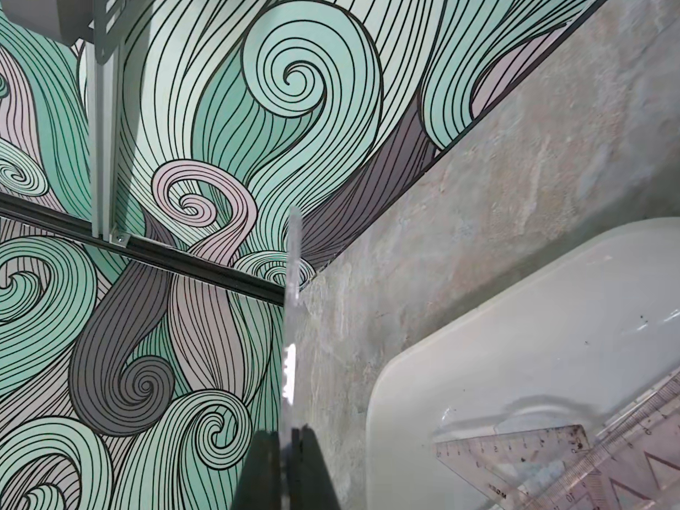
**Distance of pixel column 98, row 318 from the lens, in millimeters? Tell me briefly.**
From where the picture was taken, pixel column 98, row 318 is about 580 mm away.

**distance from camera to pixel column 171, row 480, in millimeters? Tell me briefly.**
Seen from the camera, pixel column 171, row 480 lies at a depth of 559 mm.

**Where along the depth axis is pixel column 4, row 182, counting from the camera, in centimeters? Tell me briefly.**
Pixel column 4, row 182 lies at roughly 51.3 cm from the camera.

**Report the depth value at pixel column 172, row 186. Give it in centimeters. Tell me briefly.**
Relative to the camera, pixel column 172, row 186 sits at a depth of 52.0 cm.

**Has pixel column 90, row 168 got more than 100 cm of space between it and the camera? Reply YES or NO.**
NO

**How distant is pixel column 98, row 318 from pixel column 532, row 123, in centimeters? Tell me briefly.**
The real-world distance between pixel column 532, row 123 and pixel column 98, row 318 is approximately 65.0 cm.

